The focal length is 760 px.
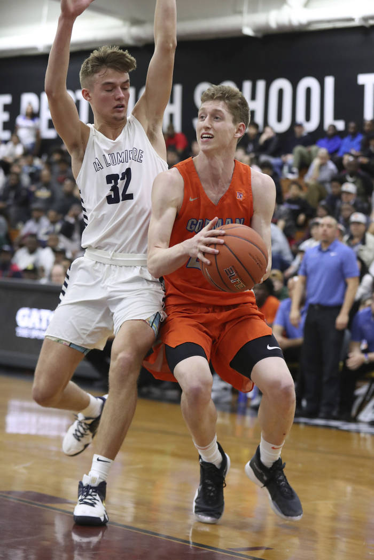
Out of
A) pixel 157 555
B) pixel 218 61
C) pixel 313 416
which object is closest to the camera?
pixel 157 555

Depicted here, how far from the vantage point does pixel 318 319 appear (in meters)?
7.64

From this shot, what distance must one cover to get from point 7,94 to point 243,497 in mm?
18454

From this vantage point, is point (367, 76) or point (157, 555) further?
point (367, 76)

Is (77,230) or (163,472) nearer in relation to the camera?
(163,472)

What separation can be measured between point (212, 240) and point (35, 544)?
1.46 meters

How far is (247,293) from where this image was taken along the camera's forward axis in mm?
3850

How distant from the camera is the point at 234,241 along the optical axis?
3.35 metres

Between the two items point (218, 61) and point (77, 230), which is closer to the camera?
point (77, 230)

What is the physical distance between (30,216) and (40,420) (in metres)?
9.68

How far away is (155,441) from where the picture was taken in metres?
5.88

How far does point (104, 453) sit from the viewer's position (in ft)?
11.5

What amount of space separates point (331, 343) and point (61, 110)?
4.48 m

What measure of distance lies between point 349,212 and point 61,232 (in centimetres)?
528

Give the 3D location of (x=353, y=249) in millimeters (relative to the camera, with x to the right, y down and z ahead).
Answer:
(2137, -393, 9695)

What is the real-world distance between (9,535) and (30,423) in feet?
10.7

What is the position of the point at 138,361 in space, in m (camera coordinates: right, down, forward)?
(-0.23, 0.38, 3.53)

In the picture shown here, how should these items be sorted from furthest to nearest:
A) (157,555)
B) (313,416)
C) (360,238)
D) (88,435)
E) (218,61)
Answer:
(218,61), (360,238), (313,416), (88,435), (157,555)

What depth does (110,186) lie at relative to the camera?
12.8 ft

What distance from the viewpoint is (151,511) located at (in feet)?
12.5

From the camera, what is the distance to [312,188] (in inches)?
508

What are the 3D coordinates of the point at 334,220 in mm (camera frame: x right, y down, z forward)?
(1527, -616, 7828)

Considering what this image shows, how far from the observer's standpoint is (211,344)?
372 cm
